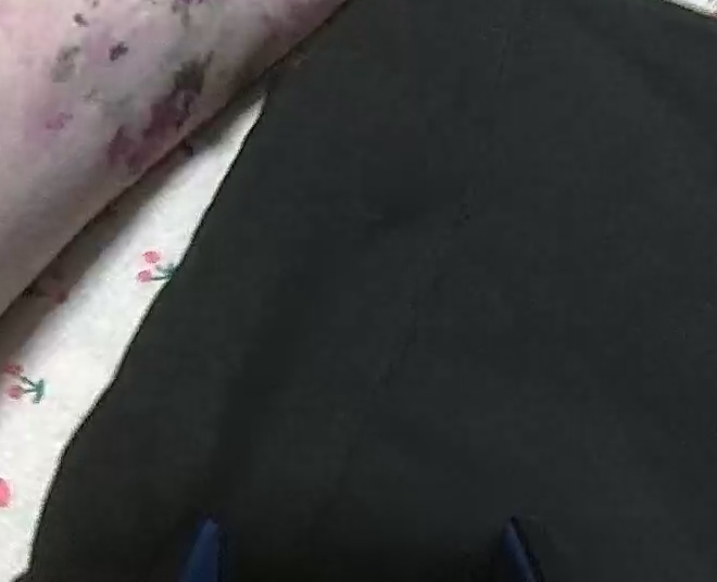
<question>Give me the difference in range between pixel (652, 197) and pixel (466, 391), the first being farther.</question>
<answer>Just about 4.7 cm.</answer>
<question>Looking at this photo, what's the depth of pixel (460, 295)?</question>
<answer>Around 16.6 cm.</answer>
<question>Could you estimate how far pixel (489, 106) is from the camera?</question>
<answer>Pixel (489, 106) sits about 19.9 cm away.</answer>
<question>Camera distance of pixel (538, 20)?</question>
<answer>It's roughly 23.0 cm from the lens.</answer>
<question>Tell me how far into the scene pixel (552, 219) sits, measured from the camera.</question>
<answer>The camera is 18.6 cm from pixel (552, 219).</answer>
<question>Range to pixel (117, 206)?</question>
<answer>Maybe 18.3 cm.</answer>
